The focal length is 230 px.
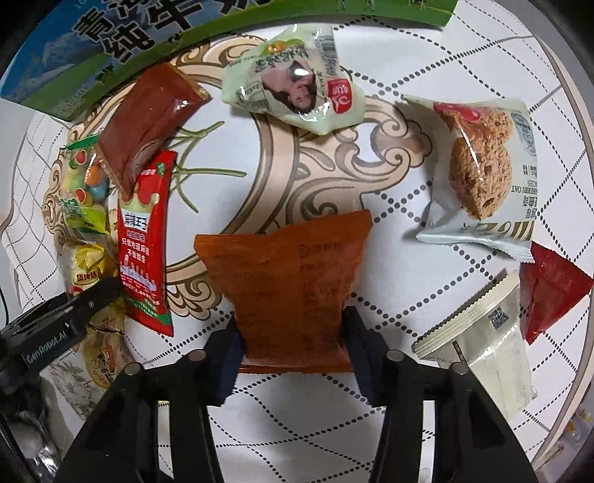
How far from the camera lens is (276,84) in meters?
0.085

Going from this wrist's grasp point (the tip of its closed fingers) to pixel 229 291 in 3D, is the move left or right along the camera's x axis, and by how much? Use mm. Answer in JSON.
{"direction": "left", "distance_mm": 31}

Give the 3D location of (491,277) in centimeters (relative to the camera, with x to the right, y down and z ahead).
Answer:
(13.0, 1.6, 11.3)

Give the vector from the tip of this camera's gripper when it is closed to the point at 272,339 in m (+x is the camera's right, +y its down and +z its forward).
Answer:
(-0.013, 0.004, -0.024)

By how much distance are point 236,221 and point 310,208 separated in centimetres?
4.6

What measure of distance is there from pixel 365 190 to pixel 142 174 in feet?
0.504

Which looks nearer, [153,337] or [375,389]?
[375,389]

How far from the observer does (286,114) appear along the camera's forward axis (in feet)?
0.319

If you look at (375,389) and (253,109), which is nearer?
(375,389)

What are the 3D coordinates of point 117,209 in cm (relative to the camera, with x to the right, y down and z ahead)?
(-15.1, -3.6, 14.7)

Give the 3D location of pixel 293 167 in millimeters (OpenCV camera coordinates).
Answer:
(-2, -50, 128)

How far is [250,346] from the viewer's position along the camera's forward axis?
0.106m

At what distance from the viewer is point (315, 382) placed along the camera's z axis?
5.79 inches

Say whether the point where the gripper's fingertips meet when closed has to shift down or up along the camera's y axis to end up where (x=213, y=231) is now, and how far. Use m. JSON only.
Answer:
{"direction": "up", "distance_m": 0.051}

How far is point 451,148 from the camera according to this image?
0.257ft

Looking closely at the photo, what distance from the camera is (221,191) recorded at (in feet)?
0.450

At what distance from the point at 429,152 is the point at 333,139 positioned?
56 millimetres

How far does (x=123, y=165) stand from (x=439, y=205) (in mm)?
206

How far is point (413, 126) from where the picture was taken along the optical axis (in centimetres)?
10.5

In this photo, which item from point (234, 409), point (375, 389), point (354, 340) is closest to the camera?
point (375, 389)

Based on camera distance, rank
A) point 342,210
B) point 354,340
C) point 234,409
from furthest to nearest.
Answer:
point 234,409 > point 342,210 > point 354,340

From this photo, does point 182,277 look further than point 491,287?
Yes

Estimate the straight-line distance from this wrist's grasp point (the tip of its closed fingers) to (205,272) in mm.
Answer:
70

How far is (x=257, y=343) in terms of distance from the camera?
10.6 cm

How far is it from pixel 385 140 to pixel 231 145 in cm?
9.3

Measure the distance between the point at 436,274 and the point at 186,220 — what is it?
167 mm

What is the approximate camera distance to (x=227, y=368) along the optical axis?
0.080 meters
